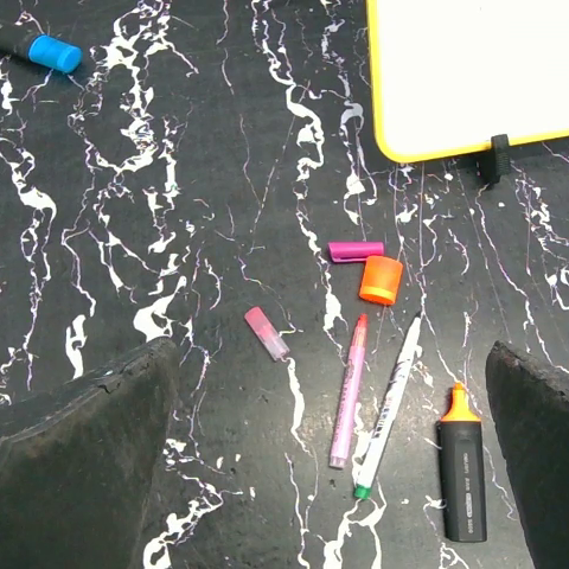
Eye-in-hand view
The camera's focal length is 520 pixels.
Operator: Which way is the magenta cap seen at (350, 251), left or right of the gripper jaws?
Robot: For the magenta cap seen at (350, 251), it's right.
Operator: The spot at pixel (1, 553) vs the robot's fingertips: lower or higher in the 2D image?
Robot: In the 2D image, the spot at pixel (1, 553) appears lower than the robot's fingertips.
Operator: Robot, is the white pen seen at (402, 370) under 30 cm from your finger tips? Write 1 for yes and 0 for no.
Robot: 1
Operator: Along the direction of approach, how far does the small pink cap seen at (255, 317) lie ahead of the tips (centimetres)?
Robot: Around 13.2 cm to go.
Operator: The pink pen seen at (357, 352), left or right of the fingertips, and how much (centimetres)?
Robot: Just about 1.5 cm to the right.
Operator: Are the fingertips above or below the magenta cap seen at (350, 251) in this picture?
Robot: In the picture, the fingertips are below the magenta cap seen at (350, 251).
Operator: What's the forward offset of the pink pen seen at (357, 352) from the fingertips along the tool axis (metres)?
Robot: About 0.110 m, forward only.
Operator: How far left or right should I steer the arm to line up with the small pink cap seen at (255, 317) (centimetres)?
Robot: From here, 5.6 cm to the left.
